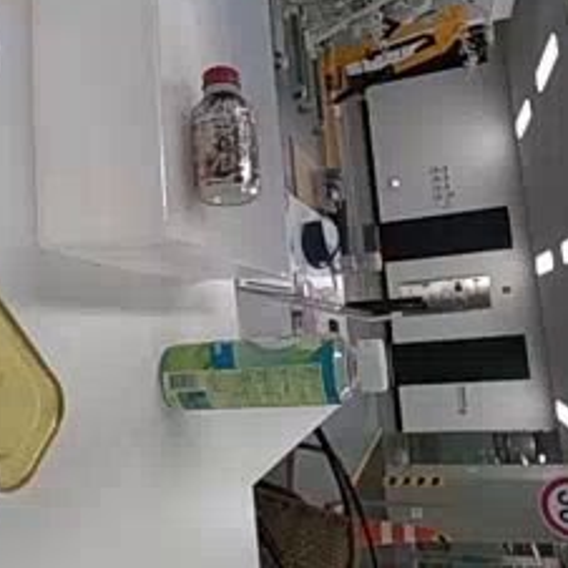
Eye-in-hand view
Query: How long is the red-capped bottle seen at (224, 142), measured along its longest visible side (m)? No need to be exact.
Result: 0.14 meters.
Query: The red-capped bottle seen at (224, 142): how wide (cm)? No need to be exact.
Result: 6 centimeters.
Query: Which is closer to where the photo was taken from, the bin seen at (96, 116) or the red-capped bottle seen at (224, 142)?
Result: The bin.
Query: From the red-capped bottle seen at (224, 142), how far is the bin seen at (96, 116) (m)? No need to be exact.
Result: 0.19 meters.
